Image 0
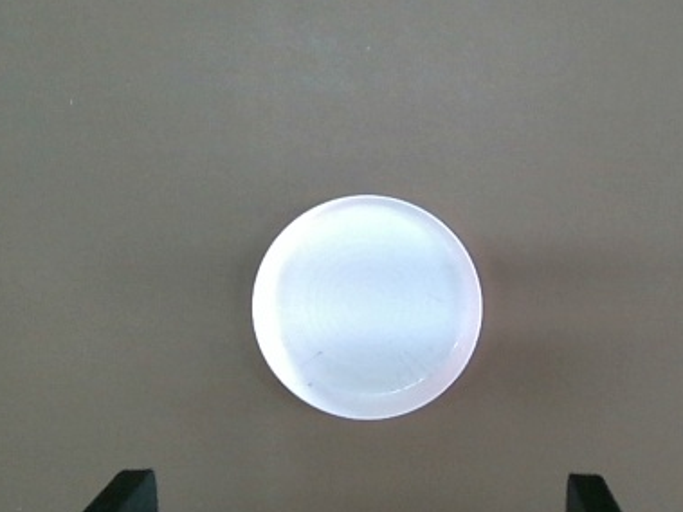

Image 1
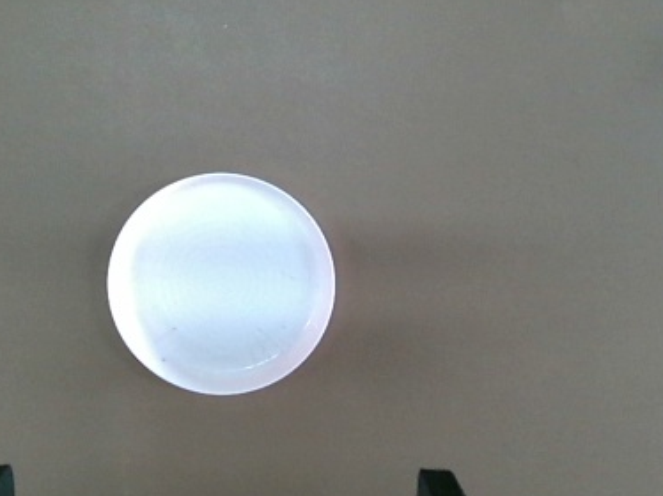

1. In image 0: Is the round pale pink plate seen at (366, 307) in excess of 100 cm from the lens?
No.
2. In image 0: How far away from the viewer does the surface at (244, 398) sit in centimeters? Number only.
60.0
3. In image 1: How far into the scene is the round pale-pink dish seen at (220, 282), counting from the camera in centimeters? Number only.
56.4
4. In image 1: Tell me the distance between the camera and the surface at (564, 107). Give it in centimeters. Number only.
57.8
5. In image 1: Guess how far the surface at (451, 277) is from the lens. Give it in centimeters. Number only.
58.9
